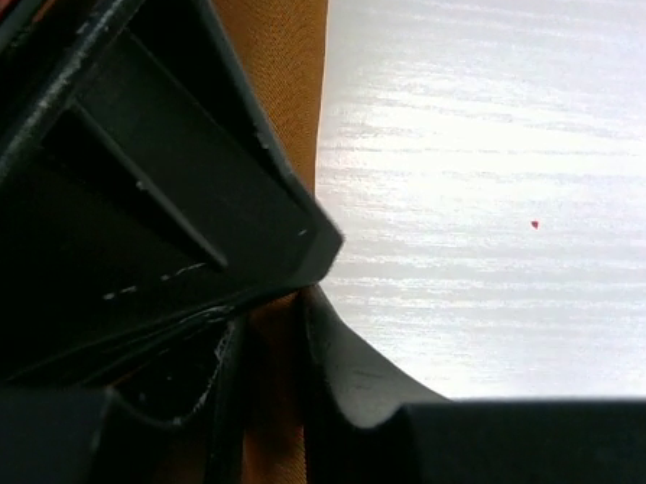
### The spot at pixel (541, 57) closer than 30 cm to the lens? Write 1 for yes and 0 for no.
1

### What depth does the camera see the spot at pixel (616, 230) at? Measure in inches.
6.7 in

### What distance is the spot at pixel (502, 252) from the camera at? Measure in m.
0.165 m

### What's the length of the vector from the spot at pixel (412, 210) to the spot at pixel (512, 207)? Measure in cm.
2.9 cm

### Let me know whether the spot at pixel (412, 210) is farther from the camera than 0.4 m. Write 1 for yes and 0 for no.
0

